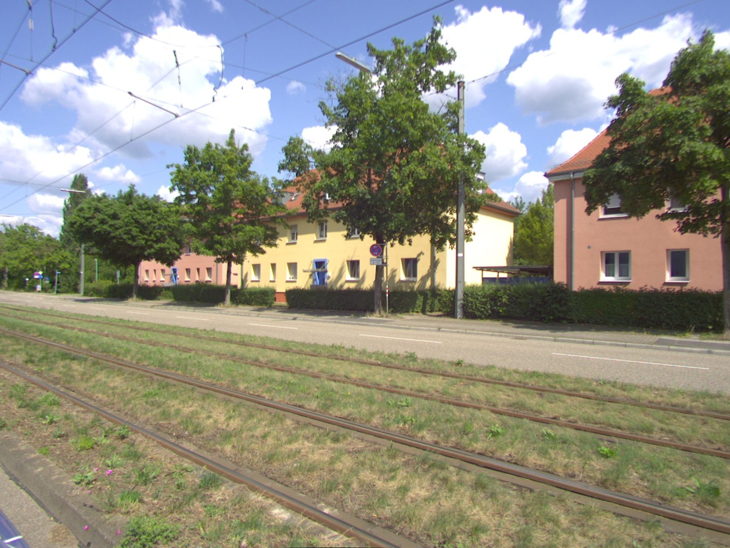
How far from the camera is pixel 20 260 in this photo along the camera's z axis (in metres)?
70.0

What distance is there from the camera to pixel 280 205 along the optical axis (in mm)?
30224

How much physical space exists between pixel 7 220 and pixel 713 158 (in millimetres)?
61077

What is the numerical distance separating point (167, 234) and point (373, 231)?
2356 cm

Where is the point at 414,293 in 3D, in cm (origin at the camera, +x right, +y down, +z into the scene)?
(256, 97, 2388)

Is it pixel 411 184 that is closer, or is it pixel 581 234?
pixel 411 184

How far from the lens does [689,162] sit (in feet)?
46.0

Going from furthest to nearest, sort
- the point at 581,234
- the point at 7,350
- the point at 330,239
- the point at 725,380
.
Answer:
1. the point at 330,239
2. the point at 581,234
3. the point at 7,350
4. the point at 725,380

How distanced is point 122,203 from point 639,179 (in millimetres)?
39109

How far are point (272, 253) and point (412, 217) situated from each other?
15521 millimetres

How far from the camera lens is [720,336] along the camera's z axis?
15.1 meters

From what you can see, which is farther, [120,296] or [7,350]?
[120,296]

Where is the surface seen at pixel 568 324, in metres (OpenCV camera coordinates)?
(7.98, 1.94, 18.51)

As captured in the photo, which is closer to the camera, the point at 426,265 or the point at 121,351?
the point at 121,351

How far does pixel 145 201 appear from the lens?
40.4 m

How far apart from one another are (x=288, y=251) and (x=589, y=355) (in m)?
26.2

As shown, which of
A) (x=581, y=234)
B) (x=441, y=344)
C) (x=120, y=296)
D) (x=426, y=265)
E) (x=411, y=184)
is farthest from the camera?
(x=120, y=296)

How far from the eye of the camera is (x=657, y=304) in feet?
54.1

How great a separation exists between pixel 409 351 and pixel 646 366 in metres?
4.96

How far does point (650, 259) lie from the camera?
66.7 ft

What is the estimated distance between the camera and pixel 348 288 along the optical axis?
101 ft

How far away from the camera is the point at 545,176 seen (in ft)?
74.6

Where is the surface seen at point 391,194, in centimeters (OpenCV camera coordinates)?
(113, -331, 1964)
